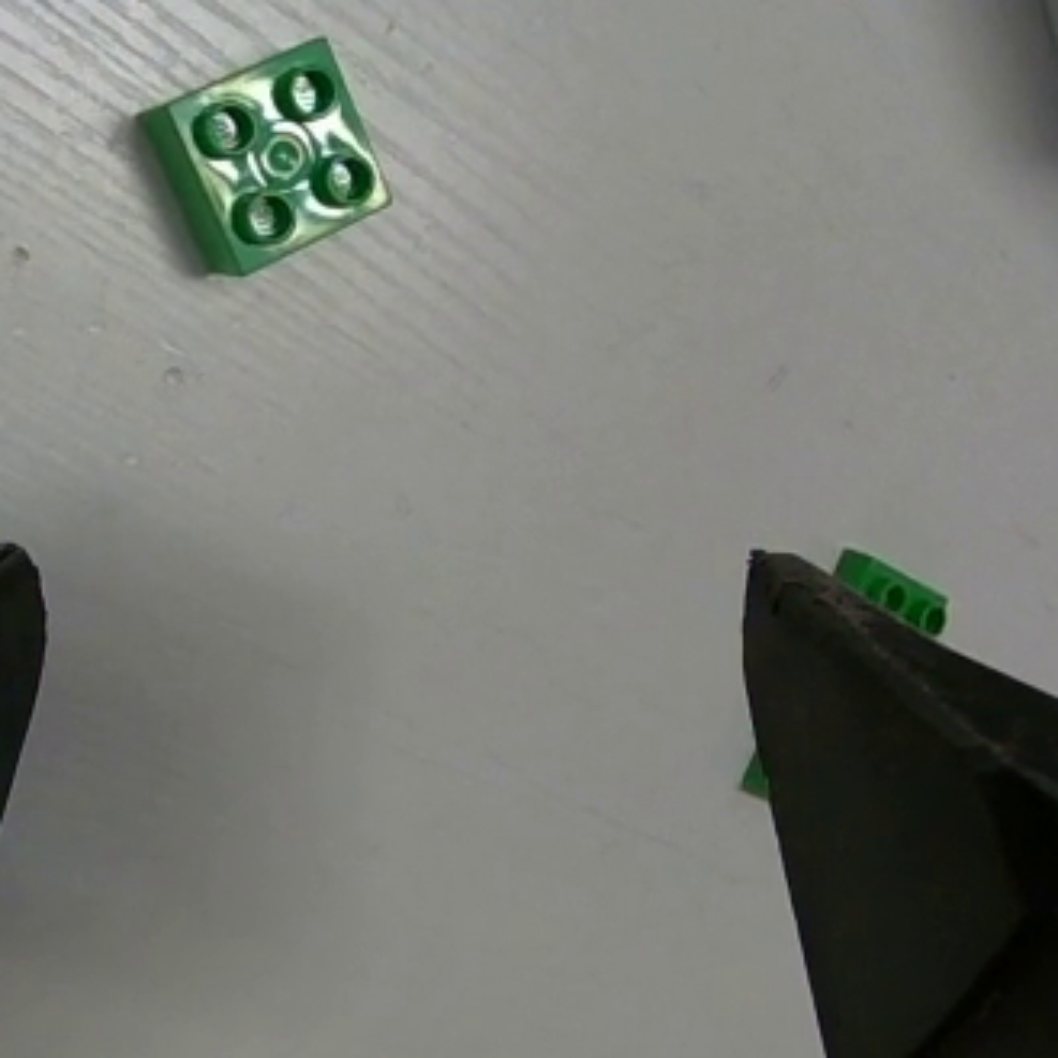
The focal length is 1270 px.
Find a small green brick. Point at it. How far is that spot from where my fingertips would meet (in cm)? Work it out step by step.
Where the fingertips would meet: pixel (386, 578), depth ≈ 14.9 cm
Small green brick: pixel (268, 152), depth ≈ 21.5 cm
Forward = object depth − fingertip depth = 21.5 − 14.9 = 6.6 cm
Right of the fingertips ≈ -2.3 cm
Down from the fingertips ≈ -6.5 cm
Distance = √(forward² + right² + down²) = √(6.6² + (-2.3)² + (-6.5)²) = 9.5 cm
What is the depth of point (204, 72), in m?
0.23
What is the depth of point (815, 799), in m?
0.12
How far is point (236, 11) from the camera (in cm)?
22.9
